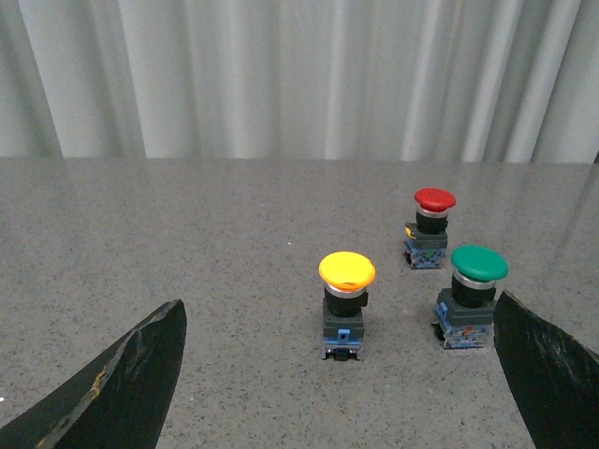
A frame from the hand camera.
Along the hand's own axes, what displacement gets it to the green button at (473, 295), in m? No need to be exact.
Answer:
0.11 m to the right; 0.11 m down; 0.13 m forward
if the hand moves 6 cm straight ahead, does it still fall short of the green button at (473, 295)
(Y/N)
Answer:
Y
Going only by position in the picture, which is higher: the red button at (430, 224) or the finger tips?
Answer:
the red button at (430, 224)
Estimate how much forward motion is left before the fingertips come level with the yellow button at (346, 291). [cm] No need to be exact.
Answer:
approx. 12 cm
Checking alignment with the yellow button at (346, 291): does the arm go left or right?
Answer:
right
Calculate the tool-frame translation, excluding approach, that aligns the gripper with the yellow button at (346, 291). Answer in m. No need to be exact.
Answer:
0.02 m to the right; 0.09 m down
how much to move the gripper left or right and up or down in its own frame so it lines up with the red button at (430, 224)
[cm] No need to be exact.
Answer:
12 cm to the right; 11 cm down
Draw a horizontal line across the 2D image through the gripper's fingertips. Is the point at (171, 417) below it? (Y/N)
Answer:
Y
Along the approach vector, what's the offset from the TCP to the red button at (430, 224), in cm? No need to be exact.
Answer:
approx. 23 cm
